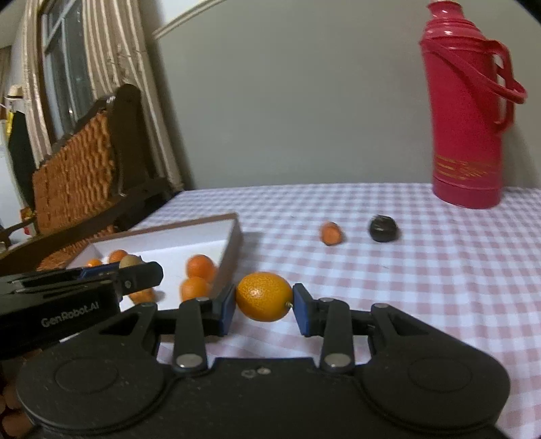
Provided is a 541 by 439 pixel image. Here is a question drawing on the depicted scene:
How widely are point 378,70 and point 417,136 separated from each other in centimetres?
16.2

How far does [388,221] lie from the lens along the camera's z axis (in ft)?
1.003

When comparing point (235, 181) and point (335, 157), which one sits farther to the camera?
point (235, 181)

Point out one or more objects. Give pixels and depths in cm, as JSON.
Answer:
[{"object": "checked tablecloth", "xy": [423, 270], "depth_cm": 24.1}, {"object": "wicker chair", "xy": [85, 161], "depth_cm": 71.5}, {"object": "box", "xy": [233, 236], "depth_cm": 34.3}, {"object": "orange fruit", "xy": [264, 302], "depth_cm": 12.8}, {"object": "tan fruit", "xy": [130, 260], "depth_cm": 17.8}]

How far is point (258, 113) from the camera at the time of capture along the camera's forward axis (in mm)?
585

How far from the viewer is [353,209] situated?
41.4cm

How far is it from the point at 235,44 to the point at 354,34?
11.61 inches

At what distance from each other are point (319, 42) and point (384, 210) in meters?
0.386

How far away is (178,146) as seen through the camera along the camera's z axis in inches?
29.76

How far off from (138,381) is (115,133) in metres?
0.772

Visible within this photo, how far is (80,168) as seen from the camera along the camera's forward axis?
0.753 metres

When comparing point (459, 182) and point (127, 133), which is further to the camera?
point (127, 133)

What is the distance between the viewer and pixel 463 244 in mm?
252

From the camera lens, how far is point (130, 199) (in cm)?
62.0

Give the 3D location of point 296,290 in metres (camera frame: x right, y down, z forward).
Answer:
(0.017, 0.032, 0.124)

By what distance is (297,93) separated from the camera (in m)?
0.514

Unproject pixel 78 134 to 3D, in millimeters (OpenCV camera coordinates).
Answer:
(-720, -362, 731)

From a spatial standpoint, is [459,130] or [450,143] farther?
[450,143]
